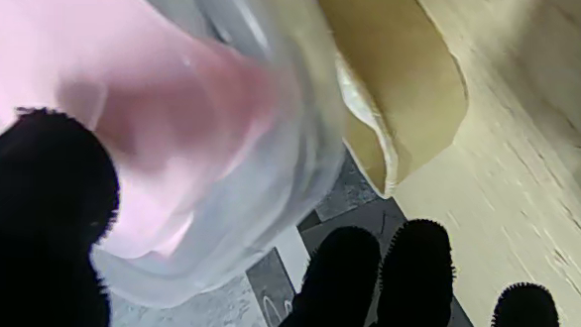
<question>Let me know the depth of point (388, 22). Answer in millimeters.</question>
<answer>Close to 210 mm.</answer>
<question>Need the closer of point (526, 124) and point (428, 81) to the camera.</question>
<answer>I'd say point (526, 124).</answer>
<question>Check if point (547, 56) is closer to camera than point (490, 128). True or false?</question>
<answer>True.</answer>
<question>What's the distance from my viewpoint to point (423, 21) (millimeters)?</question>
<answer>Looks like 210 mm.</answer>
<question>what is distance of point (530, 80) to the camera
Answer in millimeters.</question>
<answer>Roughly 163 mm from the viewpoint.</answer>
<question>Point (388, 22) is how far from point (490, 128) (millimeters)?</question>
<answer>Close to 58 mm.</answer>
